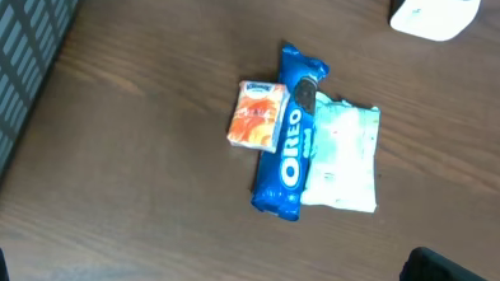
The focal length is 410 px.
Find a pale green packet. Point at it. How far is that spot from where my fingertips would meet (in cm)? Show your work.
Where the fingertips would meet: at (197, 269), depth ~ 9.5 cm
Pale green packet: at (346, 123), depth ~ 45.3 cm
Ahead = object depth - fingertip depth = 45.3 - 9.5 = 35.8 cm
Right of the fingertips ~ 16.1 cm
Down from the fingertips ~ -3.3 cm
Total distance = sqrt(ahead**2 + right**2 + down**2) = sqrt(35.8**2 + 16.1**2 + (-3.3)**2) = 39.4 cm
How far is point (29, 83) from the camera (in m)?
0.387
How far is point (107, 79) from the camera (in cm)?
47.6
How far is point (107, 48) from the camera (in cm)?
48.6
